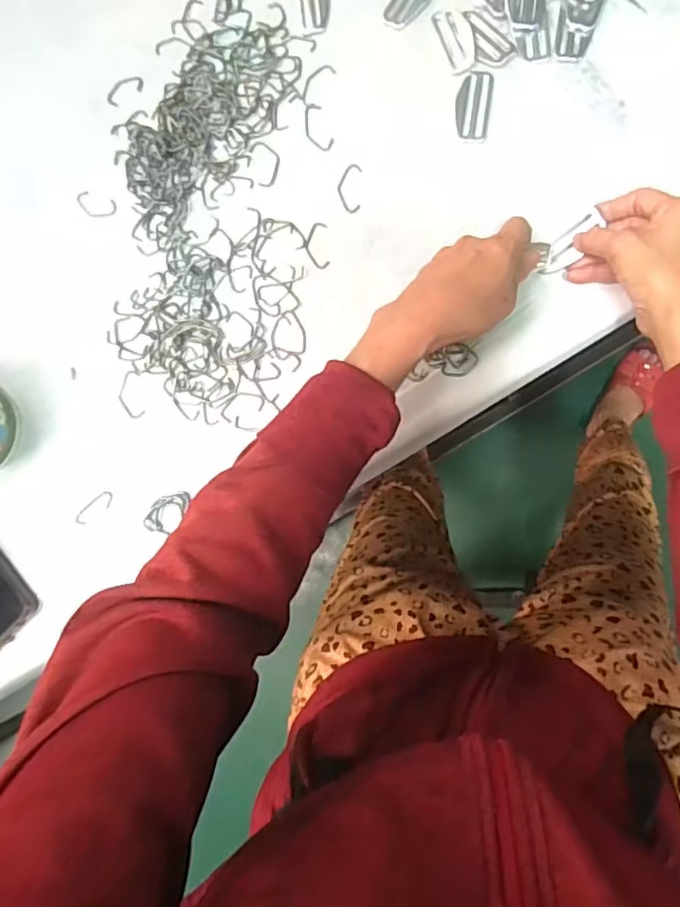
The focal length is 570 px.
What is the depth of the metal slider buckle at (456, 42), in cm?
46.8
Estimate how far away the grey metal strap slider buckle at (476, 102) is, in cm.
46.2
